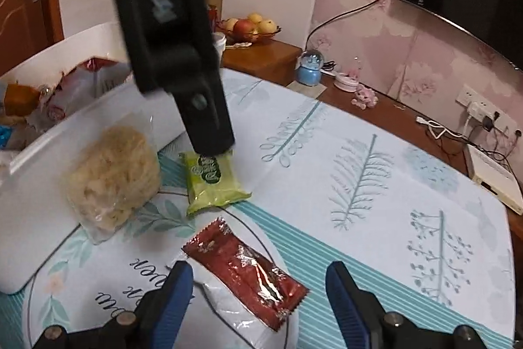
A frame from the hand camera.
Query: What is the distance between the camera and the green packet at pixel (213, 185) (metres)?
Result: 0.203 metres from the camera.
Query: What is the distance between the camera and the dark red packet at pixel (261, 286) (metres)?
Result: 0.163 metres from the camera.
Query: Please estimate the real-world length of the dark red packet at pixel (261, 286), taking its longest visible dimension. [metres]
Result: 0.081 metres end to end.
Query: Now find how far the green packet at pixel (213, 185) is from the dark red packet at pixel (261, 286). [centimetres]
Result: ~8.5 centimetres
